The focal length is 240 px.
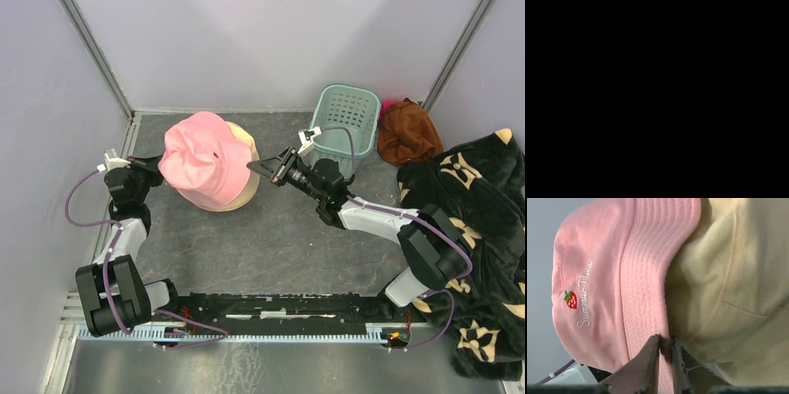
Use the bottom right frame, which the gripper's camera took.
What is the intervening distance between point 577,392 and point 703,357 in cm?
14.2

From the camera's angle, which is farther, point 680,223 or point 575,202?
point 575,202

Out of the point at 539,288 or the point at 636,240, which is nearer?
the point at 636,240

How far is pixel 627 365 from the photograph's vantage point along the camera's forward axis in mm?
95

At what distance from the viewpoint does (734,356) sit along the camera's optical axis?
0.169m

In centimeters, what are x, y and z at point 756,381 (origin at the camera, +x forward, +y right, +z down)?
(17.7, 7.6, 6.6)

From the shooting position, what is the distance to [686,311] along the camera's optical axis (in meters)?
0.146

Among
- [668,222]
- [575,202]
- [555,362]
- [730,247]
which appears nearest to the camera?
[730,247]

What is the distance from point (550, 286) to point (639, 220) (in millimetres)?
541

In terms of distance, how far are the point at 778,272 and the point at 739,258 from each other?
1.01 inches

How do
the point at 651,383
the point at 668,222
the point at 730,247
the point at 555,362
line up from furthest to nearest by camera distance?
the point at 555,362 → the point at 668,222 → the point at 730,247 → the point at 651,383

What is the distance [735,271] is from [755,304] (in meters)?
0.024

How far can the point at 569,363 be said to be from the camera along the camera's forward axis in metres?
0.417

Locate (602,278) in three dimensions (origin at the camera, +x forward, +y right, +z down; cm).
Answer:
(17.8, -4.0, -1.2)

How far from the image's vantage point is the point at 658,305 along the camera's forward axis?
0.455 ft

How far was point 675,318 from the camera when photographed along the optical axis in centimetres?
14.8

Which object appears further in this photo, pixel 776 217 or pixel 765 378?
pixel 765 378

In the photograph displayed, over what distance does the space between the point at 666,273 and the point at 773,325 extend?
0.077 meters

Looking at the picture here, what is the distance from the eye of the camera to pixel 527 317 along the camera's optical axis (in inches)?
25.53

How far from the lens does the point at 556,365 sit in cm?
67.8

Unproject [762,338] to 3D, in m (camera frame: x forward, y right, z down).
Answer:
(0.157, 0.070, 0.028)

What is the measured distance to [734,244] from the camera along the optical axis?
131mm

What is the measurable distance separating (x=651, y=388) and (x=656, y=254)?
8.9 cm
